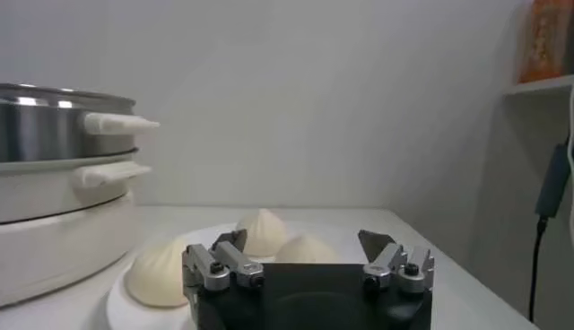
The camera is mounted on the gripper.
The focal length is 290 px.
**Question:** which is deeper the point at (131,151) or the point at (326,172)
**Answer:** point at (326,172)

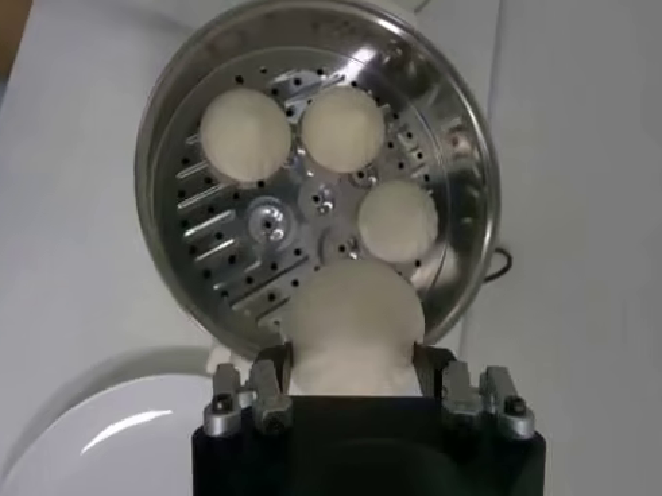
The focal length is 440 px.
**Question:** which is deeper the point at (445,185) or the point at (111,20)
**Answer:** point at (111,20)

